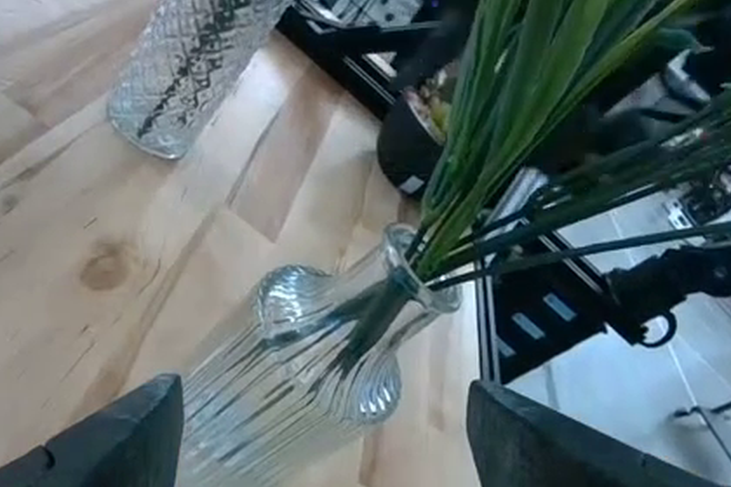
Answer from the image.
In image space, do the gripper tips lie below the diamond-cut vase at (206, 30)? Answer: yes
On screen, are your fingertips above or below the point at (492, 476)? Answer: above
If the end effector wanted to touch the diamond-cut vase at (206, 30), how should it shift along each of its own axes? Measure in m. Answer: 0.050 m to the left / 0.092 m up / 0.223 m forward
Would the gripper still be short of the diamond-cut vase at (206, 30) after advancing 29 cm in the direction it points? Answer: no
